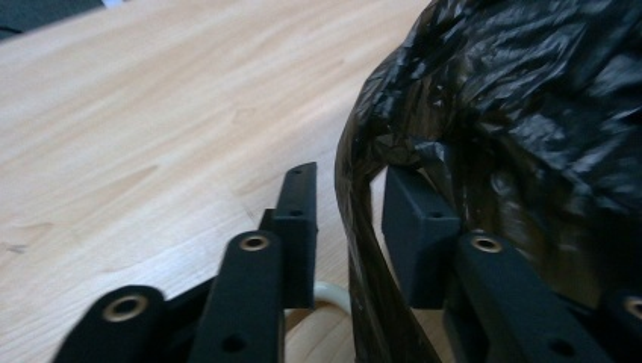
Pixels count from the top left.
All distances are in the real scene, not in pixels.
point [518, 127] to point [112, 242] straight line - 22 centimetres
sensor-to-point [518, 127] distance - 9 centimetres
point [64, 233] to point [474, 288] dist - 24 centimetres
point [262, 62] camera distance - 28 centimetres
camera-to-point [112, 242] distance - 20 centimetres
